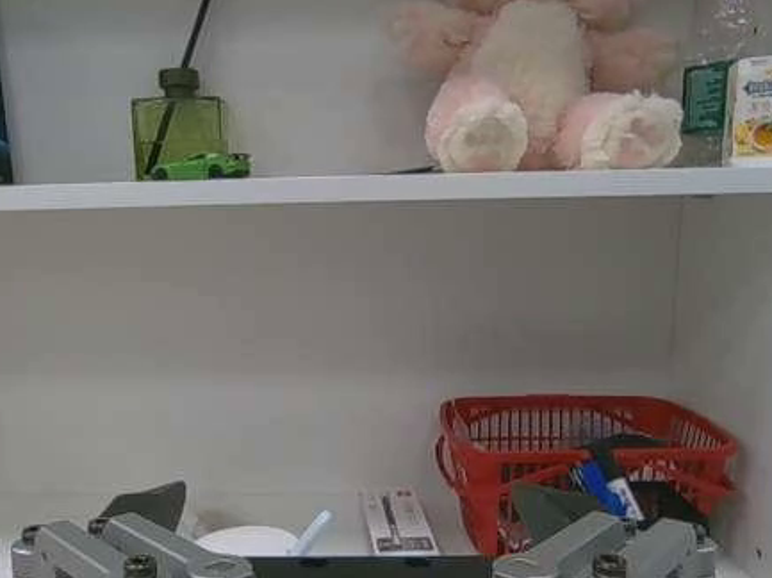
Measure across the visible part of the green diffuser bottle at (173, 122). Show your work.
Actual size ≈ 9.4 cm
Edges: (132, 125), (225, 119)
Size in pixels = √((225 - 132)² + (125 - 119)²) = 93 px
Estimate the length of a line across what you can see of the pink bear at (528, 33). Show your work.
Actual size ≈ 22.8 cm
Edges: (394, 36), (658, 32)
Size in pixels = √((658 - 394)² + (36 - 32)²) = 264 px
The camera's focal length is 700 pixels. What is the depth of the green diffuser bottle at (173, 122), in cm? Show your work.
Distance = focal length · actual size / size in pixels = 700 · 9.4 / 93 = 70.8 cm
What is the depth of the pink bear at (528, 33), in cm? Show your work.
Distance = focal length · actual size / size in pixels = 700 · 22.8 / 264 = 60.5 cm
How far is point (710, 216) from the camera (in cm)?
66.7
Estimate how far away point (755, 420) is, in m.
0.595
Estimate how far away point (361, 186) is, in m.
0.504
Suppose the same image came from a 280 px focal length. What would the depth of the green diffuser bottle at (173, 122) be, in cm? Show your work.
Distance = focal length · actual size / size in pixels = 280 · 9.4 / 93 = 28.3 cm
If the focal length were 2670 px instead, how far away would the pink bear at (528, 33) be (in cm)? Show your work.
Distance = focal length · actual size / size in pixels = 2670 · 22.8 / 264 = 230.6 cm
